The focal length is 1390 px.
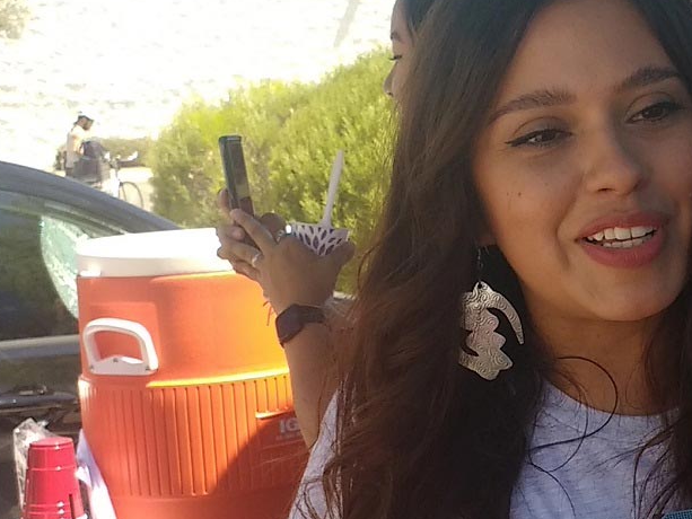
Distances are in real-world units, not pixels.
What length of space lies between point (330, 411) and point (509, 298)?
0.84ft

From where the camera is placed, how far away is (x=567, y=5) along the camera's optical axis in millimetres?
1607

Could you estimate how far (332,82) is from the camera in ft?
50.6

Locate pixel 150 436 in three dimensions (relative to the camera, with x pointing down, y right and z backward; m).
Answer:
(0.28, -0.30, -2.25)

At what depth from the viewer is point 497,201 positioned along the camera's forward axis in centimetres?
163

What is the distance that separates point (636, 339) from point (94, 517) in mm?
1143

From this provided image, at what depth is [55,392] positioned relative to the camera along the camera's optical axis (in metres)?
3.95

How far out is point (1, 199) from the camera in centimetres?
421

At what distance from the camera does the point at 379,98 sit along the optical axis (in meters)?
12.8

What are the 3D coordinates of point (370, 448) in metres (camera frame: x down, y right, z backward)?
(0.21, 0.03, -1.57)

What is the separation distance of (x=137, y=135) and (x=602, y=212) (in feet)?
107

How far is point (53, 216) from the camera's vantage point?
4.33 metres

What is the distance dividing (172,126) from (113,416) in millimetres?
18350

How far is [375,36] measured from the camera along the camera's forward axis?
118ft

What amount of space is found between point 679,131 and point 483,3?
0.27 metres

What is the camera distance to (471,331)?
164cm

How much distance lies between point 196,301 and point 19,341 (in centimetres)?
196

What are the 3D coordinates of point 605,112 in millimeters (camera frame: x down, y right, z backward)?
(-169, 298, -1580)
